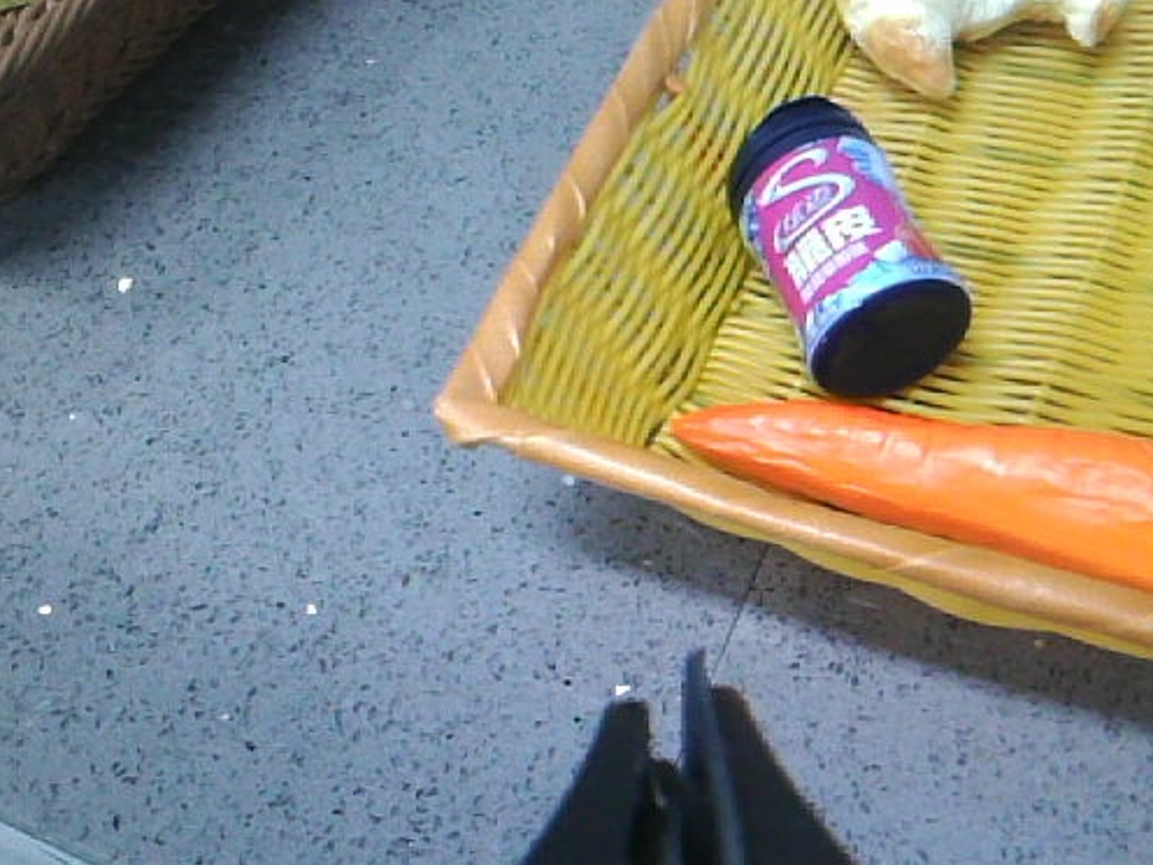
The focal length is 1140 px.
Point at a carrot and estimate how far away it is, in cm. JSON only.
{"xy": [965, 487], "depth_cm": 28.4}
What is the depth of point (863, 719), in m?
0.291
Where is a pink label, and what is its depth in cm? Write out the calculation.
Pixel: (849, 245)
Edge pixels: (771, 271), (900, 198)
Size in the image = √((900 − 771)² + (271 − 198)²) = 148 px
Real size ≈ 4.1 cm
Distance from the camera = focal length × real size ÷ size in the image = 1140 × 4.1 ÷ 148 = 31.6 cm
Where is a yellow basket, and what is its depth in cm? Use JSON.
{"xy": [596, 198], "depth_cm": 31.4}
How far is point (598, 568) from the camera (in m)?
0.318
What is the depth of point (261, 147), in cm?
41.9
